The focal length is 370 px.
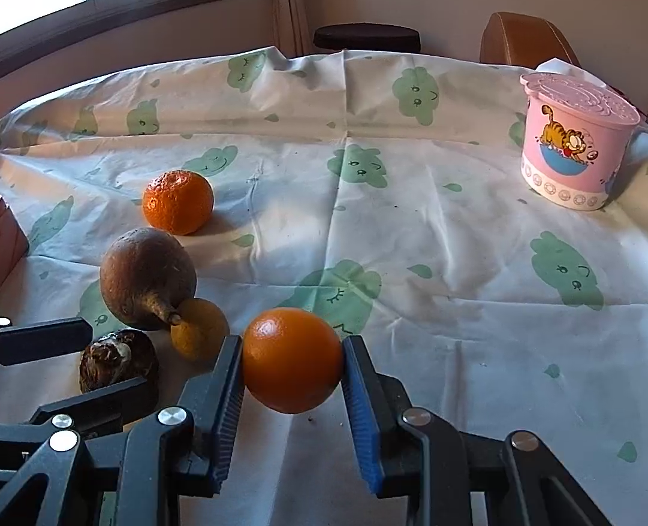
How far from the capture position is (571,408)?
12.9 cm

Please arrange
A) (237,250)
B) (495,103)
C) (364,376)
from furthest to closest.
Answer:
(495,103), (237,250), (364,376)

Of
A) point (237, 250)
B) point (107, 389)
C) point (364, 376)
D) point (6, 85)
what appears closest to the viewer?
point (364, 376)

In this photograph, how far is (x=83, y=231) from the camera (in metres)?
0.226

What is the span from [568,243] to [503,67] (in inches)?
8.97

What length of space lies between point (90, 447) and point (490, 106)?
1.221 ft

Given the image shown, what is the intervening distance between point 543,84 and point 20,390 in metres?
0.392

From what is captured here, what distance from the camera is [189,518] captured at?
0.340 ft

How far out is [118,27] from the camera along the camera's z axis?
1084 mm

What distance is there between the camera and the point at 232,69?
33.9 centimetres

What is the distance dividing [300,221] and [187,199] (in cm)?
6.9

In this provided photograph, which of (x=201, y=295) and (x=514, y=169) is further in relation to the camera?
(x=514, y=169)

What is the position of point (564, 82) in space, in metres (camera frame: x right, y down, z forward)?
(0.201, -0.143, 0.226)

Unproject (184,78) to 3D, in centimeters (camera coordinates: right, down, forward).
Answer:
(-14.8, -20.0, 34.1)

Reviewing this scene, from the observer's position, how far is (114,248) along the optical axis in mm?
148

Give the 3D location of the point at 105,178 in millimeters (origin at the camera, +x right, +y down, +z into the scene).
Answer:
(-198, -77, 286)

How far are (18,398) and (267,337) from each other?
0.149m

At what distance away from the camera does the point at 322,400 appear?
0.107 metres

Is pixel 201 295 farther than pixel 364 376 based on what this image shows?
Yes

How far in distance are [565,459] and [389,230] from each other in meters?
0.157

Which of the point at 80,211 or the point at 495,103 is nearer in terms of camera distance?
the point at 80,211

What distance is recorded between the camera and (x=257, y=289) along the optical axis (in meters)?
0.188

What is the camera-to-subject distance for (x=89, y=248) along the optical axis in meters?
0.214
